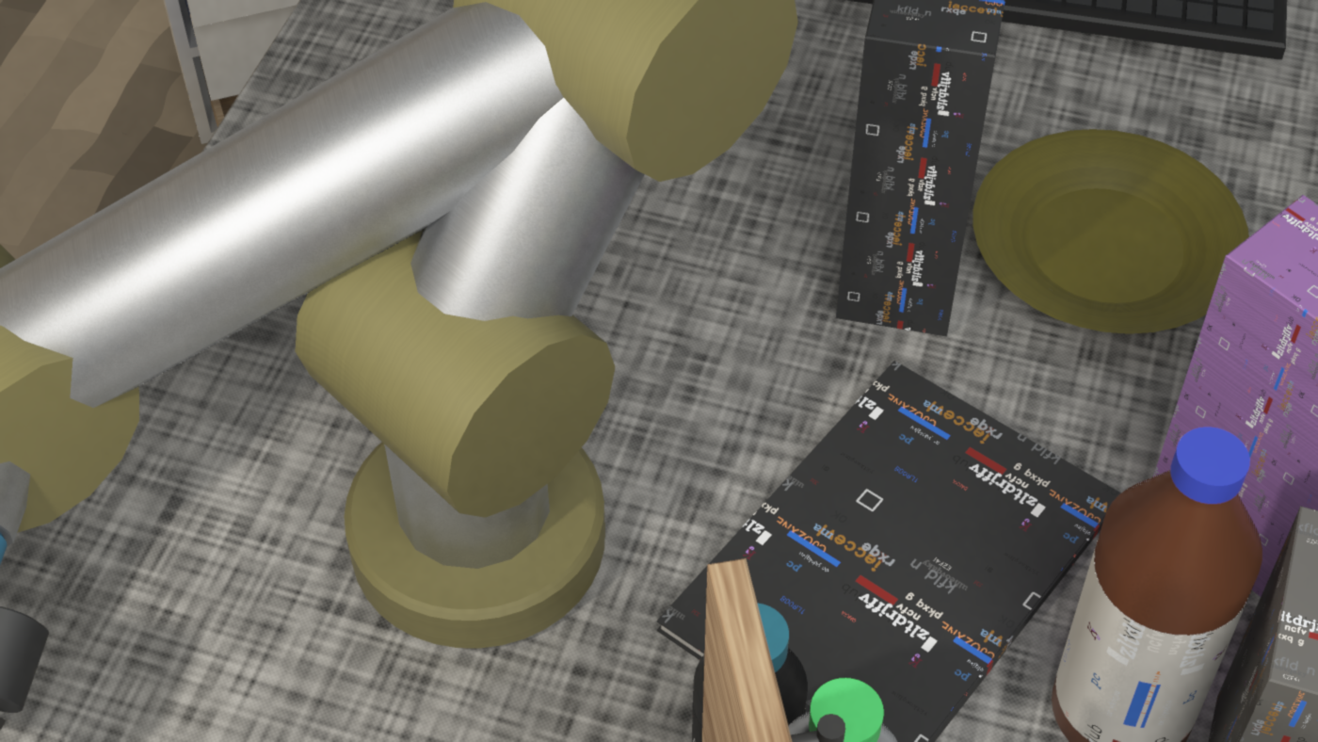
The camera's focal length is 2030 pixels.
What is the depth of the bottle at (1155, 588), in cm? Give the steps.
Physical size ≈ 6.7 cm
Endpoints: (1089, 568), (1239, 614)
Size in the image = √((1239 − 1089)² + (614 − 568)²) = 157 px
Depth = focal length × physical size ÷ size in the image = 2030 × 6.7 ÷ 157 = 86.6 cm
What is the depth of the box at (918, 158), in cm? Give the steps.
Physical size ≈ 6.4 cm
Endpoints: (853, 148), (975, 168)
Size in the image = √((975 − 853)² + (168 − 148)²) = 124 px
Depth = focal length × physical size ÷ size in the image = 2030 × 6.4 ÷ 124 = 104.8 cm
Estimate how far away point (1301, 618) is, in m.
0.84
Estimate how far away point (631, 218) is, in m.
1.21
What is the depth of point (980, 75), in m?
0.99
